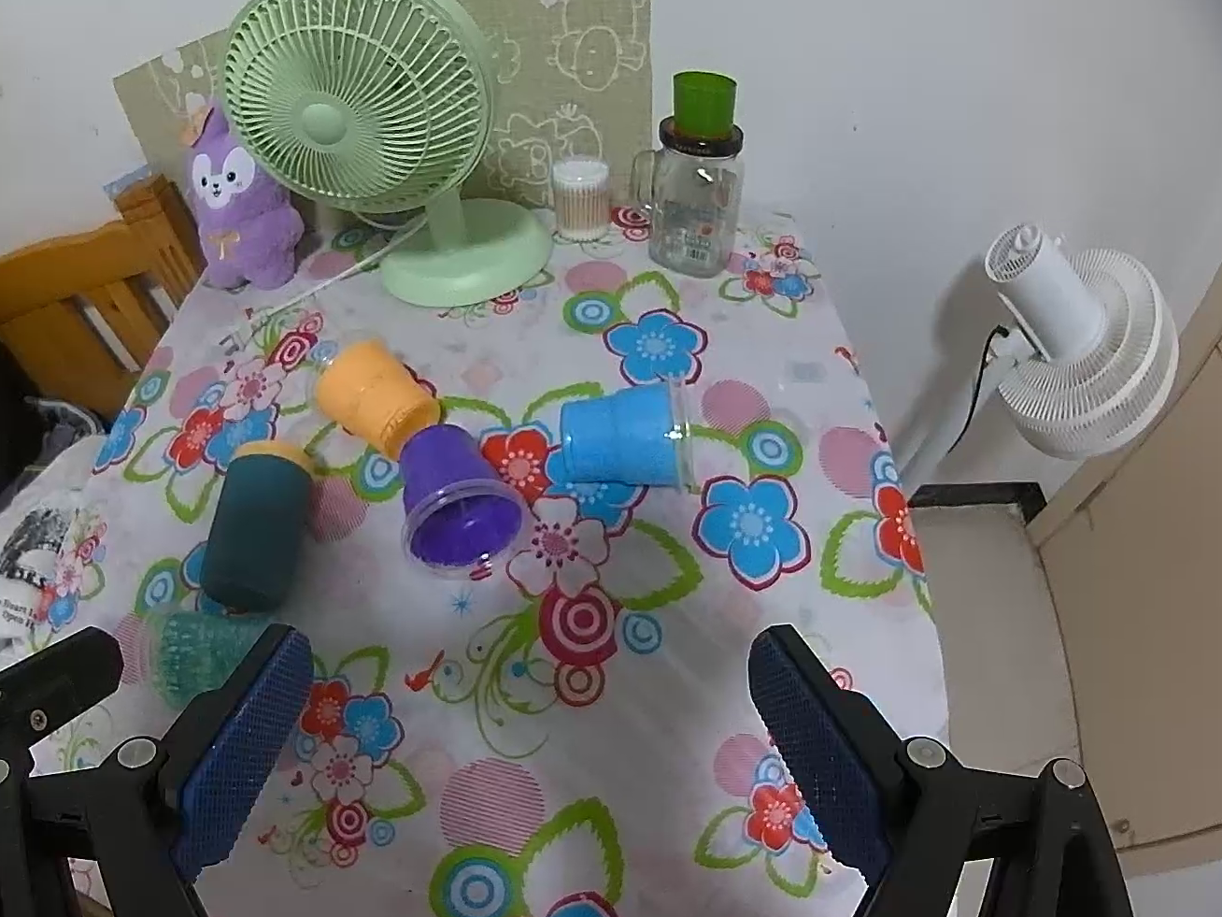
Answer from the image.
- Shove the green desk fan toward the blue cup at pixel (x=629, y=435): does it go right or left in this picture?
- Right.
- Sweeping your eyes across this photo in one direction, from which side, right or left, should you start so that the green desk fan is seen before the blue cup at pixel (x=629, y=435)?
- Left.
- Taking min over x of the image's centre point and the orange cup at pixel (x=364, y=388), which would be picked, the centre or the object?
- The object.
